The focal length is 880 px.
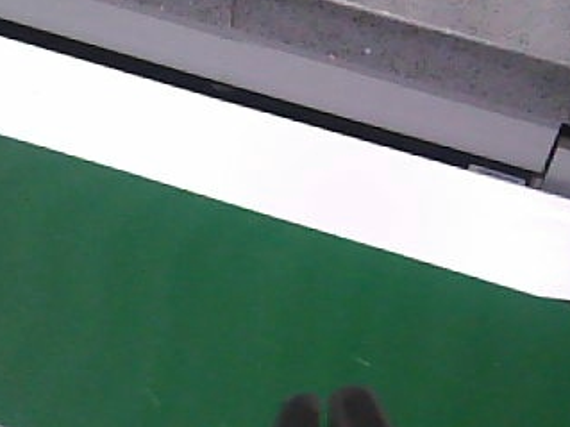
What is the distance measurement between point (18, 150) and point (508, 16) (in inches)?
12.18

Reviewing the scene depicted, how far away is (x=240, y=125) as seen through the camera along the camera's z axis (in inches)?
22.88

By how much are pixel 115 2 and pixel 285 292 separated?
292 millimetres

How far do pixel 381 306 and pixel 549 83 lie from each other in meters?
0.222

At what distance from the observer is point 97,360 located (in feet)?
1.098

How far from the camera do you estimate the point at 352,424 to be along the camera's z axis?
100mm

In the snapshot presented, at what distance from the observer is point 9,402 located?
0.315 m

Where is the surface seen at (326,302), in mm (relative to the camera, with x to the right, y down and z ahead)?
(17, 38, 372)

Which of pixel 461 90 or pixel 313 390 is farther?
pixel 461 90

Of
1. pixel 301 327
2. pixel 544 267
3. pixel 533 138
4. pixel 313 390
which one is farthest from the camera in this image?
pixel 533 138

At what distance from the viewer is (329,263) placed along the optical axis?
39.1 centimetres

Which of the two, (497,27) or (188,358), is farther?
(497,27)

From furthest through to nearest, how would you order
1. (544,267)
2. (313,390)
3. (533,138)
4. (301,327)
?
(533,138) > (544,267) > (301,327) > (313,390)

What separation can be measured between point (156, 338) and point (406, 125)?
0.957 ft

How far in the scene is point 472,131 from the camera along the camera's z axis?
1.877ft

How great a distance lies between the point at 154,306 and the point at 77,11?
309mm

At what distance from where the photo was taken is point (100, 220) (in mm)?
394

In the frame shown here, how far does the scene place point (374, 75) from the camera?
56.5cm

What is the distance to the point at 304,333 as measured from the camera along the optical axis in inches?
14.10

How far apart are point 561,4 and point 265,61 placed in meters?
0.199

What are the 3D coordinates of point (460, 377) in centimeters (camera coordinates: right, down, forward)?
(7.0, 6.6, 35.0)

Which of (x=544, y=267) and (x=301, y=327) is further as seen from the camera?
(x=544, y=267)

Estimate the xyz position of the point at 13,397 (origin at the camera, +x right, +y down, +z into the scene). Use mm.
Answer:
(-96, 65, 317)
